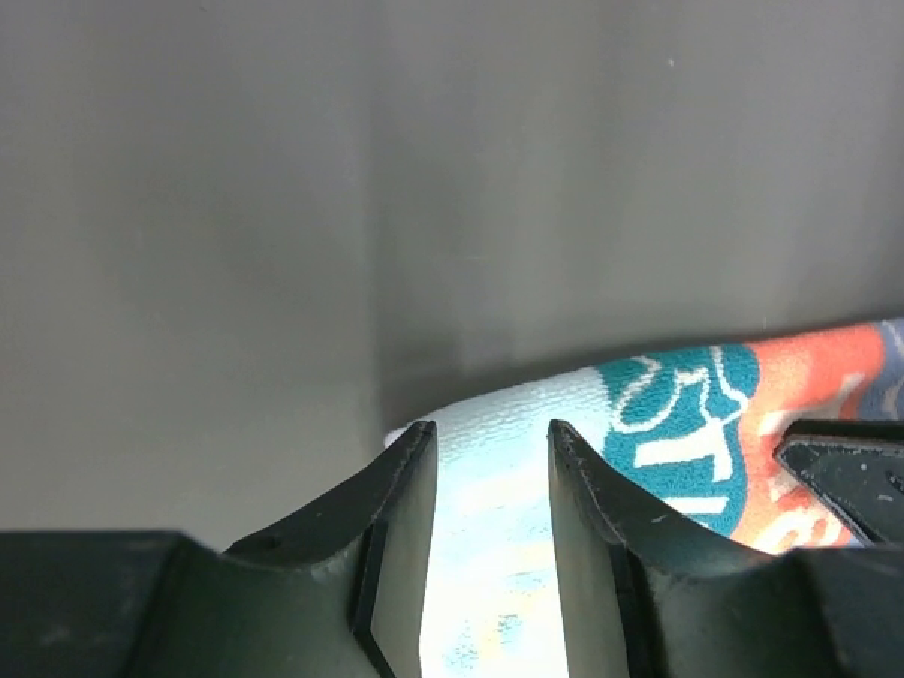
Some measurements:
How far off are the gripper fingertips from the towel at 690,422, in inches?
3.4 in

